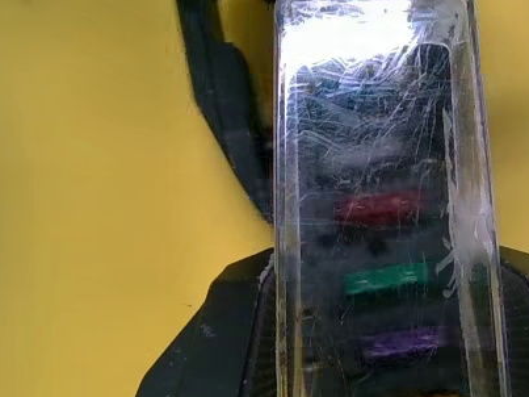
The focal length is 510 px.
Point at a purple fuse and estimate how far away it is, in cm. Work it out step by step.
Location: (425, 339)
Edges: (363, 349), (446, 336)
Size in the image = √((446 − 363)² + (349 − 336)²) = 84 px
Actual size ≈ 1.5 cm
Distance = focal length × actual size ÷ size in the image = 510 × 1.5 ÷ 84 = 9.1 cm
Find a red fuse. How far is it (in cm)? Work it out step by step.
Location: (376, 210)
Edges: (336, 213), (421, 206)
Size in the image = √((421 − 336)² + (213 − 206)²) = 85 px
Actual size ≈ 1.6 cm
Distance = focal length × actual size ÷ size in the image = 510 × 1.6 ÷ 85 = 9.6 cm
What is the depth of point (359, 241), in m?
0.095
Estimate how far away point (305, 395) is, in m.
0.093
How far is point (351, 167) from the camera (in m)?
0.097
